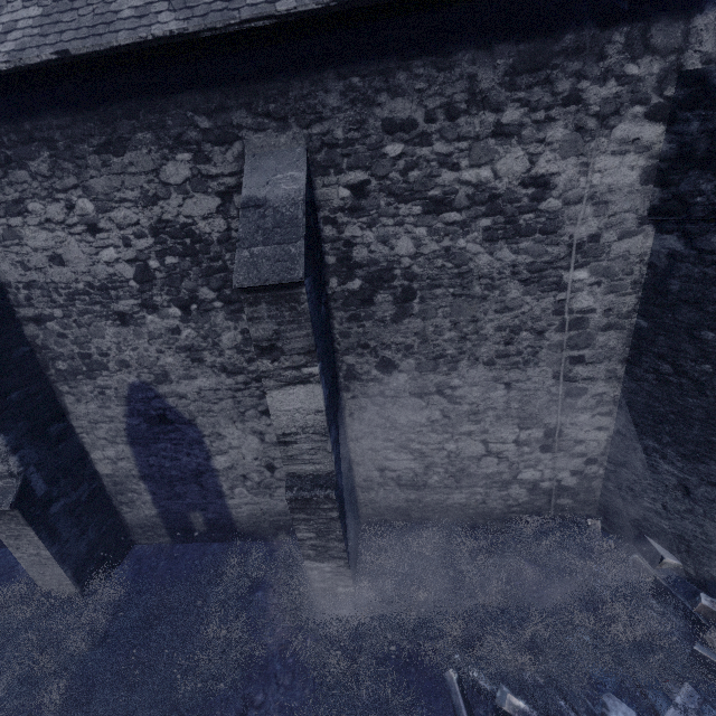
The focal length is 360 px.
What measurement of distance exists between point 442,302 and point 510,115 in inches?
78.7

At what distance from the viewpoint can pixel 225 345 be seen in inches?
192

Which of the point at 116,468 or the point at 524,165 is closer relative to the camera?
the point at 524,165

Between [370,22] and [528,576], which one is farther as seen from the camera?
[528,576]

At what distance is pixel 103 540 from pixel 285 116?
7.02 metres

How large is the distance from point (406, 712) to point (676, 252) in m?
5.92

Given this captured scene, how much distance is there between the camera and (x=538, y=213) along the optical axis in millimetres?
3951

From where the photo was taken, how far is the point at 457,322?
4527mm

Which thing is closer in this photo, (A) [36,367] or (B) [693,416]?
(B) [693,416]

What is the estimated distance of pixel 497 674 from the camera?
160 inches

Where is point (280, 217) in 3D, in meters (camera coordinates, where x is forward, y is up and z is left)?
(3.52, 1.38, 0.76)

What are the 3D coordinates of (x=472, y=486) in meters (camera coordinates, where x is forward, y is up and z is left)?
(5.61, -2.01, -1.80)

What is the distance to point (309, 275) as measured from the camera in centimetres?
348

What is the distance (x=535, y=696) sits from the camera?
152 inches

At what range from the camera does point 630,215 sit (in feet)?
12.8

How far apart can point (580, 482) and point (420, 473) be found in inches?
95.2

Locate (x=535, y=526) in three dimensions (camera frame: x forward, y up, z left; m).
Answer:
(5.68, -2.67, -2.81)

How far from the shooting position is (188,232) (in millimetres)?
4277

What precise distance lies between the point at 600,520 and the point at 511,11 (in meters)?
6.57

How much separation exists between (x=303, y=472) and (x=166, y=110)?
4.25 metres

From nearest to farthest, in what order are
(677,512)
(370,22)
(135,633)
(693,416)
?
(370,22)
(693,416)
(677,512)
(135,633)

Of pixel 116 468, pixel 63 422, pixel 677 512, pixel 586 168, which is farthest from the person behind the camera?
pixel 116 468

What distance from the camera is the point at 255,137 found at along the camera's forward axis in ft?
12.5
